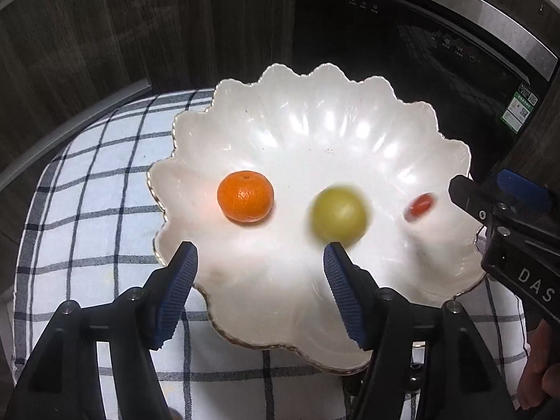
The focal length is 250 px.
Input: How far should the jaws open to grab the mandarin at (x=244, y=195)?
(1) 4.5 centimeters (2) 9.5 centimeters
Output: (1)
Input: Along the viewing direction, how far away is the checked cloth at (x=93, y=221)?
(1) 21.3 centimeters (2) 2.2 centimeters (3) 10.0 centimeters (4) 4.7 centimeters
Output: (1)
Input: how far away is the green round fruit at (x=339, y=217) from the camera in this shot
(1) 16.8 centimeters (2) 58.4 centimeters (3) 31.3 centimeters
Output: (1)
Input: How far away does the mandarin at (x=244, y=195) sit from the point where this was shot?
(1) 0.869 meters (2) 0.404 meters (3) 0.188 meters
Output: (3)
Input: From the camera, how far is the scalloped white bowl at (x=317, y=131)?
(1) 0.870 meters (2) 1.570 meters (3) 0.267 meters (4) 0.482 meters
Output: (3)
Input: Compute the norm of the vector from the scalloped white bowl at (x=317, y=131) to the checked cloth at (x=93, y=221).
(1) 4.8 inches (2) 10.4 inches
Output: (2)
